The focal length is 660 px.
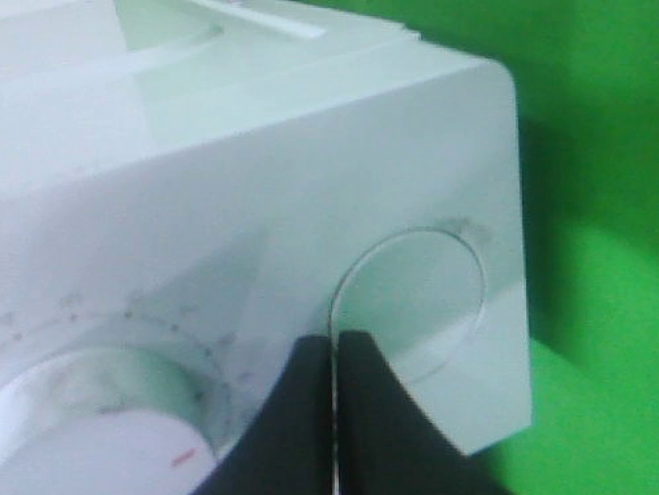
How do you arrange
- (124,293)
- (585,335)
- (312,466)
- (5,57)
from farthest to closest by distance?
(5,57) > (585,335) > (124,293) > (312,466)

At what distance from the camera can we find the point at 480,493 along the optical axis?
0.239ft

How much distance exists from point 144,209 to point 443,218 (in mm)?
55

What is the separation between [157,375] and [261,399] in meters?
0.024

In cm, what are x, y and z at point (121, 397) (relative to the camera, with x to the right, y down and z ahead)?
(-3.1, 2.2, 9.9)

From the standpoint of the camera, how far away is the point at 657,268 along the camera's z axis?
0.126 m

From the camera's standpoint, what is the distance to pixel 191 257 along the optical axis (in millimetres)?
108

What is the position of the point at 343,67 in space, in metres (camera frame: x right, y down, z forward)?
(0.003, -0.036, 0.131)

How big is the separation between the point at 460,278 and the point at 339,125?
4.2 centimetres

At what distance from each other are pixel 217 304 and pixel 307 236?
19mm

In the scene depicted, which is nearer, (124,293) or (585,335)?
(124,293)

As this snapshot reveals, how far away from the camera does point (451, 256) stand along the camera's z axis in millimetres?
129

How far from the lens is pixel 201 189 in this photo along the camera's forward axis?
105 millimetres

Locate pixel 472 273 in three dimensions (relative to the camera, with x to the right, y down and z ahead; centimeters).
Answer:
(2.8, 0.5, 13.2)

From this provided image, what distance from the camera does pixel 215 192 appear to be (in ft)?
0.347

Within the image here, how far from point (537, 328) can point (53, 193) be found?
0.119 meters

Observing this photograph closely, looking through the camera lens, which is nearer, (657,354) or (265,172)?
(265,172)

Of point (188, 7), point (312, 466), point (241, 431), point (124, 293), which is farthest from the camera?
point (188, 7)

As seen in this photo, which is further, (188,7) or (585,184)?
(188,7)

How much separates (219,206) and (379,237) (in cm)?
3.1

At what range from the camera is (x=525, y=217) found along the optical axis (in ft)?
0.509

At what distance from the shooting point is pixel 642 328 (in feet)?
0.445

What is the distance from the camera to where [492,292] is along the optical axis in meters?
0.137
